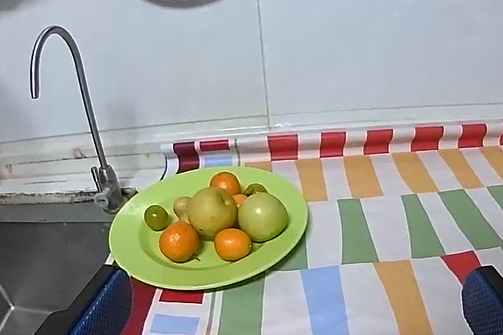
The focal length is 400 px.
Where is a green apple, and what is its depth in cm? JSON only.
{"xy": [262, 215], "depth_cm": 39.0}
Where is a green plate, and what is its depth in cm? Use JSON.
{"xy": [146, 253], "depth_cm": 38.8}
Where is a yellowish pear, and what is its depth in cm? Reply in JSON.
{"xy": [213, 211], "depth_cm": 38.0}
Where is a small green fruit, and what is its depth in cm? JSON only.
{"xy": [155, 217], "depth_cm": 42.2}
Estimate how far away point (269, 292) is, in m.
0.348
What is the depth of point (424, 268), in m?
0.362
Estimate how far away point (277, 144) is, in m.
0.563
